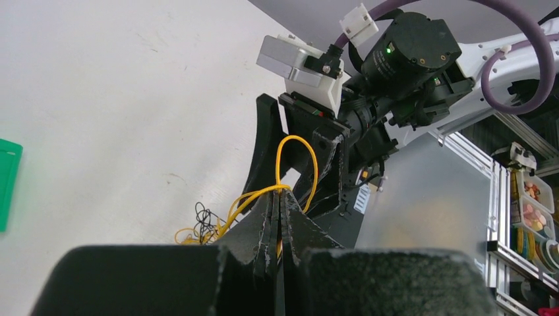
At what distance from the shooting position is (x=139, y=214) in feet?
1.473

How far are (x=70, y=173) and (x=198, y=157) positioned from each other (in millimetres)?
194

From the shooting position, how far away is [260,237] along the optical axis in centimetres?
8.3

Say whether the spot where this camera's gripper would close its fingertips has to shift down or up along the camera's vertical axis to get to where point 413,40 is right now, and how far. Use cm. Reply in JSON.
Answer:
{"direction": "up", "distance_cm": 11.7}

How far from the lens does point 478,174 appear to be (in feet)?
2.741

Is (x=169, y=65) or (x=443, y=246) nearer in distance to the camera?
(x=169, y=65)

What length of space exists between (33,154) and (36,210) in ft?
0.285

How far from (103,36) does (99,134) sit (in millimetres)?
205

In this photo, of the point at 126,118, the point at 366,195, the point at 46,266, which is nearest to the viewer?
the point at 46,266

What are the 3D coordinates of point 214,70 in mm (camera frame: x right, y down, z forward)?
(-146, -191, 603)

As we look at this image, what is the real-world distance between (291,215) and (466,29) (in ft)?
2.582

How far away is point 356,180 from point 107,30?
58.3 centimetres

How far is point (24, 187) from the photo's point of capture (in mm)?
402

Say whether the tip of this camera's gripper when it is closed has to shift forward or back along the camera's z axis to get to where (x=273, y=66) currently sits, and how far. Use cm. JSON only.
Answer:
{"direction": "forward", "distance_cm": 6.3}

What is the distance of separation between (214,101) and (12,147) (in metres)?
0.316

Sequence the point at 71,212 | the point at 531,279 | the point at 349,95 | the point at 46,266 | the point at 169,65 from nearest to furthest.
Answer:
the point at 349,95, the point at 46,266, the point at 71,212, the point at 169,65, the point at 531,279

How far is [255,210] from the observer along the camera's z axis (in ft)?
0.357

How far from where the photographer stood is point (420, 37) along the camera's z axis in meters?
0.234

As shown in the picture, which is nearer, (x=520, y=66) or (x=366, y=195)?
(x=520, y=66)

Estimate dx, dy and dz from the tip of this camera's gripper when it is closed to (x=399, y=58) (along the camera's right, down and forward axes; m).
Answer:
(0.096, -0.101, 0.081)

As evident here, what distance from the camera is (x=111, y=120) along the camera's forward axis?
48.3 cm

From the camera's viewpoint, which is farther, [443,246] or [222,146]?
[443,246]

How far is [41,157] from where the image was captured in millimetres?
423

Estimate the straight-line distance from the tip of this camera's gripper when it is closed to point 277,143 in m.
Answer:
0.137

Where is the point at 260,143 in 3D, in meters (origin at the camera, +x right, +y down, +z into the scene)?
(-0.023, -0.017, 0.280)

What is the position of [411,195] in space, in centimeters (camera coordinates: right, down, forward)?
(31.3, 8.5, 69.7)

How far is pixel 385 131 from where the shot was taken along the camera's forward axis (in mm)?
533
